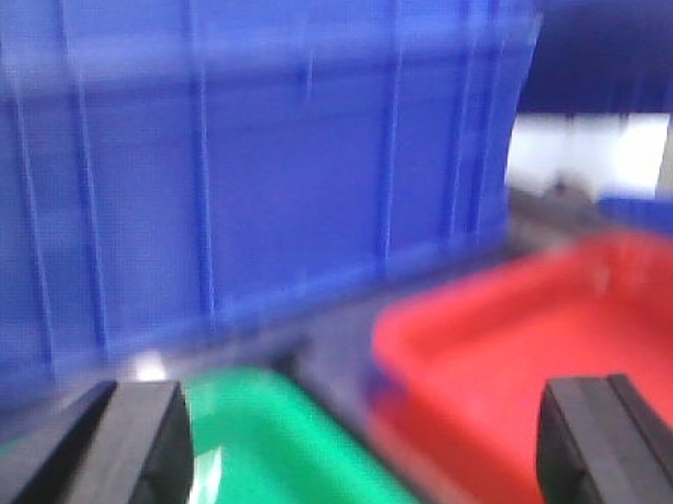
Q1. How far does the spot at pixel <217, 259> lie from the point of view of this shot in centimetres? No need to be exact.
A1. Approx. 46 centimetres

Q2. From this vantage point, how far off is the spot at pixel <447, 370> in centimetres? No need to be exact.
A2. Approx. 44 centimetres

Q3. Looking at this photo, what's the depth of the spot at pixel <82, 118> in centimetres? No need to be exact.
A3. Approx. 38 centimetres

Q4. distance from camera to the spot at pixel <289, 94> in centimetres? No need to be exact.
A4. Approx. 45 centimetres

